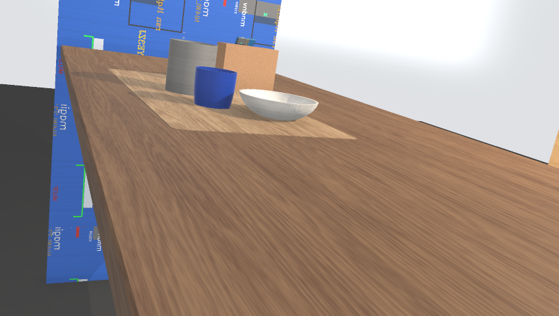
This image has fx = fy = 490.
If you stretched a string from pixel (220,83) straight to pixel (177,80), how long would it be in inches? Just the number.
5

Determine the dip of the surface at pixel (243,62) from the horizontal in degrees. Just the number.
90

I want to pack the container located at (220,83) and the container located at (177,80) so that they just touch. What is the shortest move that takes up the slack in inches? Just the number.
2

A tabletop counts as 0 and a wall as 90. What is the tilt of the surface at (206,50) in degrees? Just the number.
90

